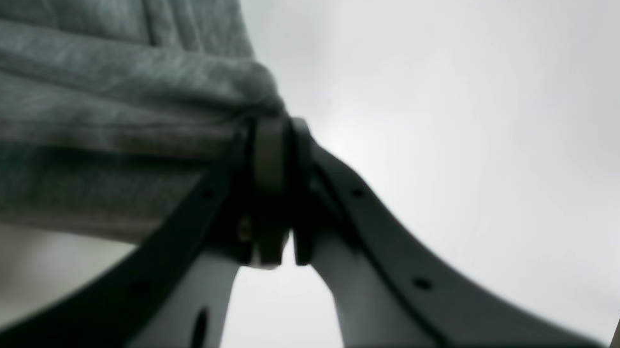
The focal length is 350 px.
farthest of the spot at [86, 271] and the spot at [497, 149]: The spot at [497, 149].
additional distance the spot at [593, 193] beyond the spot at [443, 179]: 0.09 meters.
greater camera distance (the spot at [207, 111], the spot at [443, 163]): The spot at [443, 163].
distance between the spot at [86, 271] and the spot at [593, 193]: 0.40 meters.
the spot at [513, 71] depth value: 0.25 meters.
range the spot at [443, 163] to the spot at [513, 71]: 0.08 meters.
